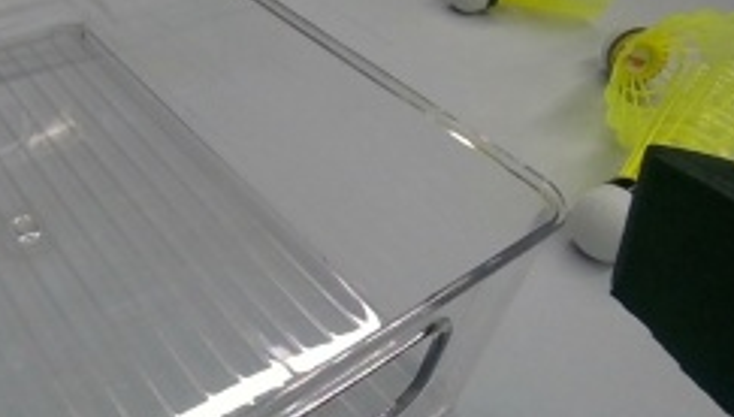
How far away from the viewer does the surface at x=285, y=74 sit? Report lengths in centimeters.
Approximately 19.6 cm.

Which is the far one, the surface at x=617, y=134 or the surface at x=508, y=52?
The surface at x=508, y=52.

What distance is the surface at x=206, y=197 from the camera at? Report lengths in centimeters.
Approximately 23.5 cm.

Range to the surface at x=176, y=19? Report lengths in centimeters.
Approximately 23.0 cm.

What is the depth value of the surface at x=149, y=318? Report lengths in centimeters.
Approximately 19.2 cm.

